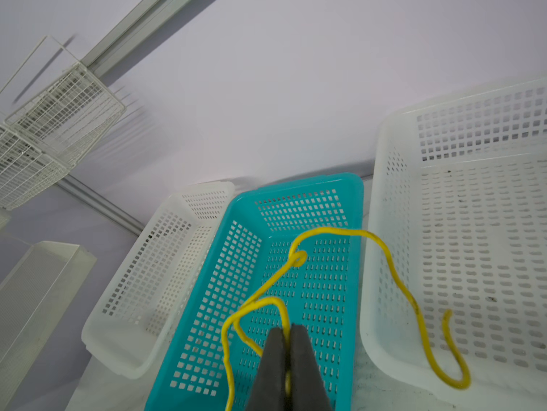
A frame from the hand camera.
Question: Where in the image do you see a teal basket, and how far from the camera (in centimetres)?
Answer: (x=243, y=214), 48 cm

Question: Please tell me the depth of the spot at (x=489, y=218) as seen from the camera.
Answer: 32 cm

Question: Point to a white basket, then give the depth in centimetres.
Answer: (x=505, y=102), 31 cm

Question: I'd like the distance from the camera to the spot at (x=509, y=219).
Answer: 30 cm

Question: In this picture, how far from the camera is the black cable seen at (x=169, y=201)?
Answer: no black cable visible

